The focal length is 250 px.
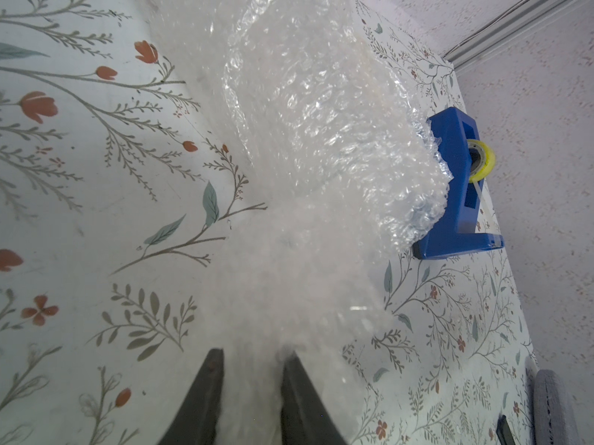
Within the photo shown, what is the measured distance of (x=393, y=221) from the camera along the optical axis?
0.144 metres

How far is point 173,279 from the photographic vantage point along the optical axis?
0.430ft

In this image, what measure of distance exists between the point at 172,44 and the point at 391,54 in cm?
30.7

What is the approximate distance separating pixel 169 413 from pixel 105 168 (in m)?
0.124

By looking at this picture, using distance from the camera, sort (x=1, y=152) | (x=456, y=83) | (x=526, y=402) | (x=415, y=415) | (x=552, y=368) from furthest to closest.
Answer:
(x=552, y=368) → (x=456, y=83) → (x=526, y=402) → (x=415, y=415) → (x=1, y=152)

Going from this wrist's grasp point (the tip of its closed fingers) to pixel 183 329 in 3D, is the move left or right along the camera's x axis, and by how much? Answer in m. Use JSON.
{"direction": "left", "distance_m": 0.048}

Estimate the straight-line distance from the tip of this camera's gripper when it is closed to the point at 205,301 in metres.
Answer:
0.060

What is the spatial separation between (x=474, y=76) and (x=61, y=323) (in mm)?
784

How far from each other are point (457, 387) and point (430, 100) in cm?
35.1

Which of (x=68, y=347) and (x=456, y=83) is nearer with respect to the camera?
(x=68, y=347)

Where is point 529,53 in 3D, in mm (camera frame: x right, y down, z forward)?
(447, -309, 562)

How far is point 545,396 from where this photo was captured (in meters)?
0.407

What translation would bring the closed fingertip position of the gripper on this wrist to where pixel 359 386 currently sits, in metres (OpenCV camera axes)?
(0.063, 0.071, 0.111)

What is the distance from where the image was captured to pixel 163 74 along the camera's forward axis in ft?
0.484

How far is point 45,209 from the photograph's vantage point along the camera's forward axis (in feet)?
0.331

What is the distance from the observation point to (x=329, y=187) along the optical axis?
144 millimetres

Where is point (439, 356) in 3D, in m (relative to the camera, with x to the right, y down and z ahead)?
(0.142, 0.129, 0.282)

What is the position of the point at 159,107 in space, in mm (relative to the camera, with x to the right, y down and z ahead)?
(-85, -67, 142)

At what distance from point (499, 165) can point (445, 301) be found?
1.394 feet

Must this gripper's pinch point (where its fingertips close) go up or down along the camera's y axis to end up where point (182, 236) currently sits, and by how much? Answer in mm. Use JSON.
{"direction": "up", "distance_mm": 42}

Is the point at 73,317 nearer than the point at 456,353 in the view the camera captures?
Yes

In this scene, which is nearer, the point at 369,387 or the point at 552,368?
the point at 369,387

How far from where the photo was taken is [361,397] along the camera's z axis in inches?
8.02

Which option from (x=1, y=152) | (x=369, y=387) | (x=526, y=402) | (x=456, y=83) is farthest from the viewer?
(x=456, y=83)

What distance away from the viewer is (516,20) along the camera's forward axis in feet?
1.804

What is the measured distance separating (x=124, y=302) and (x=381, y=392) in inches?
8.20

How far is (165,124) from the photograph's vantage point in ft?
0.469
